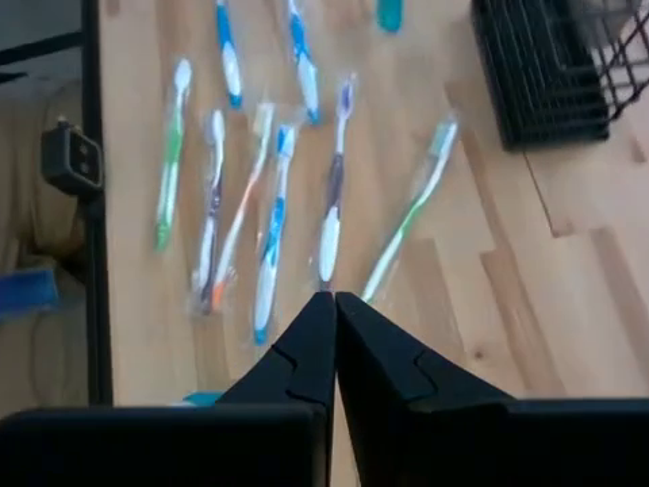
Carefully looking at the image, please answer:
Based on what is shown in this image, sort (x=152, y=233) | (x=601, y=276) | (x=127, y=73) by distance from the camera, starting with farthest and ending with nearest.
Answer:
(x=127, y=73)
(x=152, y=233)
(x=601, y=276)

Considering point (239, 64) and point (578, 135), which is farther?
point (239, 64)

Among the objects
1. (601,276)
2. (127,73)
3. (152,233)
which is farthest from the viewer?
(127,73)

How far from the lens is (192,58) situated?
16.51 inches

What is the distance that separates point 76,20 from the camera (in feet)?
1.514

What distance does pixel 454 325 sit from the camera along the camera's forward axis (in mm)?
349

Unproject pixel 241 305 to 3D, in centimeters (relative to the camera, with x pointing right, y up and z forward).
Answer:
(-6.9, -5.1, 36.2)

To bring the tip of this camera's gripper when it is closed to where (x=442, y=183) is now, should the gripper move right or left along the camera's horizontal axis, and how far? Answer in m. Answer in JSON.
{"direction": "right", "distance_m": 0.093}

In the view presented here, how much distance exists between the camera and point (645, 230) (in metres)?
0.349

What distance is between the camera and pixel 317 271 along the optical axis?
1.190 ft

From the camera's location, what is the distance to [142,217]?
382mm

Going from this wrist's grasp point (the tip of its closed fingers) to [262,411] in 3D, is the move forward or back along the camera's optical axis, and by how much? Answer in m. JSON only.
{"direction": "back", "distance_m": 0.074}

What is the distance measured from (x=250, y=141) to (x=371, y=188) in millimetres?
115

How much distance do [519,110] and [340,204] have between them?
16.3cm

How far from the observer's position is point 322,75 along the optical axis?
1.310 ft

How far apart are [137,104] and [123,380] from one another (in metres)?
0.254

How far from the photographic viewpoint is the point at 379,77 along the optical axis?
39.4 cm

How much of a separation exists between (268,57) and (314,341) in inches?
15.28

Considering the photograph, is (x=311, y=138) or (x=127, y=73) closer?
(x=311, y=138)

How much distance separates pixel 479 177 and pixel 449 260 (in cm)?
7.3

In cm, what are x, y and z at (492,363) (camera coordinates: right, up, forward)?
(12.7, -9.1, 34.3)

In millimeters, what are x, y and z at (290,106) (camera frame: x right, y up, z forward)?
(-31, 123, 394)

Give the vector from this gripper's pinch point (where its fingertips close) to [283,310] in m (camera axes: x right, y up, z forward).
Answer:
(-0.038, -0.037, 0.249)

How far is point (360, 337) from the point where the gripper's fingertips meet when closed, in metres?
0.029

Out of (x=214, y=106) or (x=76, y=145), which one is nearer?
(x=76, y=145)

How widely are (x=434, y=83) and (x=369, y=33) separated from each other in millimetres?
79

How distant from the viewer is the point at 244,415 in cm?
3.5
